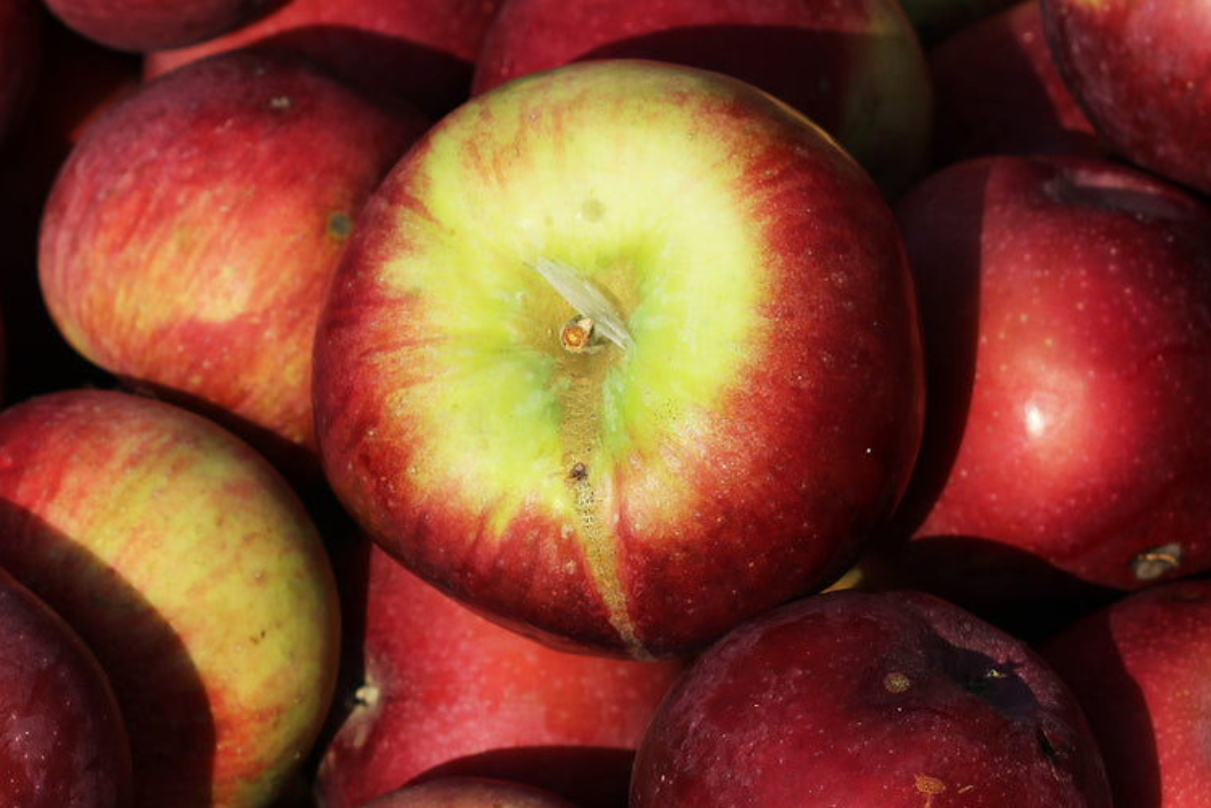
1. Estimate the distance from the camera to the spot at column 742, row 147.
36.5 centimetres
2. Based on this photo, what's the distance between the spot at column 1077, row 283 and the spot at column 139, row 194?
13.8 centimetres
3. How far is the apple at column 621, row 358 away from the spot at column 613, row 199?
2.1 centimetres
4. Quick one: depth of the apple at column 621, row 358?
36.9 centimetres
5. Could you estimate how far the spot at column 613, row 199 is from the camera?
36.9 centimetres
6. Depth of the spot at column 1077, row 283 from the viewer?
39.1 centimetres
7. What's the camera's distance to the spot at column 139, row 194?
42.3 centimetres
